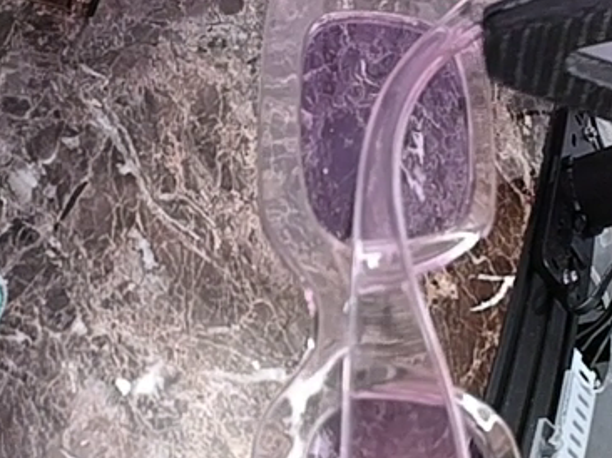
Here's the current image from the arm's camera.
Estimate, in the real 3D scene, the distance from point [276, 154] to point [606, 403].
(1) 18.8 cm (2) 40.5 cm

2

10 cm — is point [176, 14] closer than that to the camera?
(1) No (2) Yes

1

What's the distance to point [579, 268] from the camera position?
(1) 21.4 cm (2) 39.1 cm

2

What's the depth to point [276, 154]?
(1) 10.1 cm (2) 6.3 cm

1

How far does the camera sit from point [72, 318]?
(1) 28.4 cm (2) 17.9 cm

2

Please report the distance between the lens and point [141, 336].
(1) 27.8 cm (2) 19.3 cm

2

